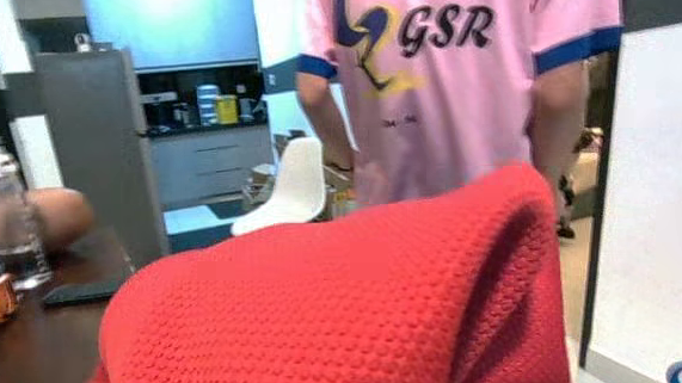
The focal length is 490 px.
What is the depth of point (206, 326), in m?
0.07
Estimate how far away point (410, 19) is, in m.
0.78
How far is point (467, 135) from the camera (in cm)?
81.2
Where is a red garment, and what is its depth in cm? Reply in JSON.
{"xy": [324, 381], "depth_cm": 6.1}
